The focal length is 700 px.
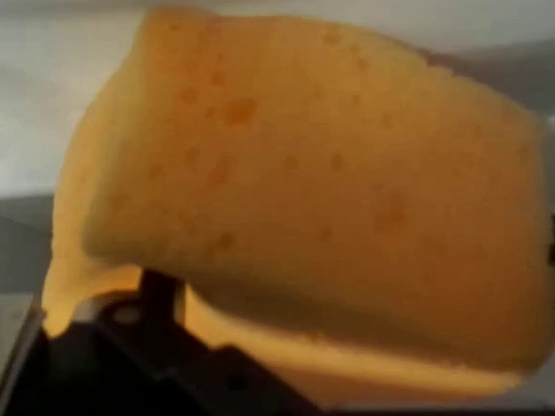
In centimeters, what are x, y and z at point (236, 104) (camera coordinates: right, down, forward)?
(-0.8, -2.0, 13.5)

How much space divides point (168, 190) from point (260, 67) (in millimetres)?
31

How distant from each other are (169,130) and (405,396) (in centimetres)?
8.1

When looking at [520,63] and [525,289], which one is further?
[520,63]

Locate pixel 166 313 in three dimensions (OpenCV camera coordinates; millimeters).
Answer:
(-19, 18, 121)

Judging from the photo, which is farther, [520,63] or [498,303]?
[520,63]

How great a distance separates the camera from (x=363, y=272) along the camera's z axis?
0.441ft

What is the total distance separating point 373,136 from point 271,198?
25 mm

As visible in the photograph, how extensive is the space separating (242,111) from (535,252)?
6.8cm

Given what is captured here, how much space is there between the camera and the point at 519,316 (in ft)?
0.47

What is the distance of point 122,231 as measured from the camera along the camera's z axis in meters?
0.13

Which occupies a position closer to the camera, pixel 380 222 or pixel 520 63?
pixel 380 222

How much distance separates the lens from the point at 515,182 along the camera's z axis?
0.496 ft

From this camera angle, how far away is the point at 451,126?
0.486 ft

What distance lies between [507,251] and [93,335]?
0.276ft

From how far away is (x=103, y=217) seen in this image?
0.13 metres

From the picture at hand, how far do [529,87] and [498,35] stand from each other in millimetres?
36

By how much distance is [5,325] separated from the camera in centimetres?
11.0

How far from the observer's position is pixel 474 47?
0.16m

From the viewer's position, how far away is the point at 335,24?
14.4 cm

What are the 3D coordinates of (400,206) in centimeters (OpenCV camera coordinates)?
(2.4, 0.0, 13.9)
